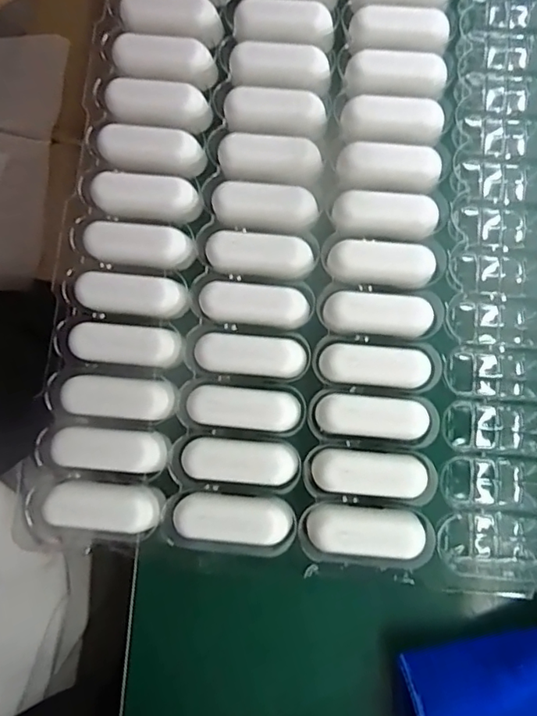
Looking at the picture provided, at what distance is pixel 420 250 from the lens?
0.296 meters

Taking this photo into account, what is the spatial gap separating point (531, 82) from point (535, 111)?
0.068 feet

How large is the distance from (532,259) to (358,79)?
0.524 ft

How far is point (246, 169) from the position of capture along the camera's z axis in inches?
12.42

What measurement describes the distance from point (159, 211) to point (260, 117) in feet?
0.283

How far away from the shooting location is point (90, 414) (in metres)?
0.314

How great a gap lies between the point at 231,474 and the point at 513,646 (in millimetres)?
179

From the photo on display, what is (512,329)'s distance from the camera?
1.022 feet

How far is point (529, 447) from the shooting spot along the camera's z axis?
0.302 metres

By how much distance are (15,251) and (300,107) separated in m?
0.464

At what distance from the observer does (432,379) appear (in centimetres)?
29.7

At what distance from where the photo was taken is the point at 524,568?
299 millimetres

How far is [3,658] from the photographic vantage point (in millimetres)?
340

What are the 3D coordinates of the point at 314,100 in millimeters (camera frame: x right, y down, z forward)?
(30, -163, 306)

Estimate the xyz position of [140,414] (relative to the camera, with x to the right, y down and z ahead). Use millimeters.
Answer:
(-69, 28, 309)

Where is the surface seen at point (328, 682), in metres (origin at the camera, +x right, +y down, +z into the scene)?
(0.040, 0.189, 0.328)

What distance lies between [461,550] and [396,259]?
0.573ft

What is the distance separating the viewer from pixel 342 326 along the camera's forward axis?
30.5 centimetres
